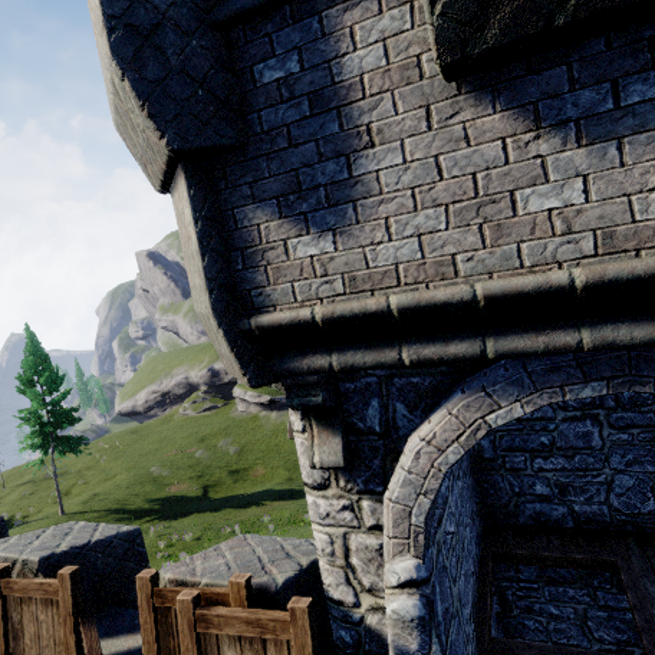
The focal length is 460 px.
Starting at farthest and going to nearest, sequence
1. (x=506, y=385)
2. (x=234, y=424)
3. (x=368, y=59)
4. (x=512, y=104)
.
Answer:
(x=234, y=424)
(x=506, y=385)
(x=368, y=59)
(x=512, y=104)

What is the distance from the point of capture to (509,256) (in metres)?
2.72

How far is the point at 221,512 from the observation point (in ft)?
118

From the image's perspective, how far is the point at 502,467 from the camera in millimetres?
7568

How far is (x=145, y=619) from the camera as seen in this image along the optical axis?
14.0 ft

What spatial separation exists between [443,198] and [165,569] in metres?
4.26

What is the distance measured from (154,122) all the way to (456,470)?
17.5 ft

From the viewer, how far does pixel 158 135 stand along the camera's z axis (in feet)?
9.65

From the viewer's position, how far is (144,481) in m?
43.2

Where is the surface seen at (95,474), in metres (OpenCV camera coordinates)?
(-23.76, 14.89, 47.40)

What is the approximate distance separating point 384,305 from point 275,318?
811 millimetres

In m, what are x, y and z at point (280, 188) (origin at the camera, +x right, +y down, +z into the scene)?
(-0.33, -0.98, 3.15)

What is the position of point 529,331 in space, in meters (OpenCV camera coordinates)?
(1.24, 0.01, 2.87)

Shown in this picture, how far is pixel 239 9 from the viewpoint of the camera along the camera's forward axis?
2.90 metres

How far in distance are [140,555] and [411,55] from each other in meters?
6.79

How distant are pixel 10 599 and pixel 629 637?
333 inches

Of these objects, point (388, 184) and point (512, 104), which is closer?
point (512, 104)

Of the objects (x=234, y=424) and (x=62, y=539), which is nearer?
(x=62, y=539)

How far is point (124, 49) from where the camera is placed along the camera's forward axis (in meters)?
2.80

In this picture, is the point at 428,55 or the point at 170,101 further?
the point at 170,101

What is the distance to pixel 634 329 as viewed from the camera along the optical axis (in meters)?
2.64

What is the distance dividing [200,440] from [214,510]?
16.6 meters

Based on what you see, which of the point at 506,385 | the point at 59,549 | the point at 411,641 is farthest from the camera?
the point at 59,549
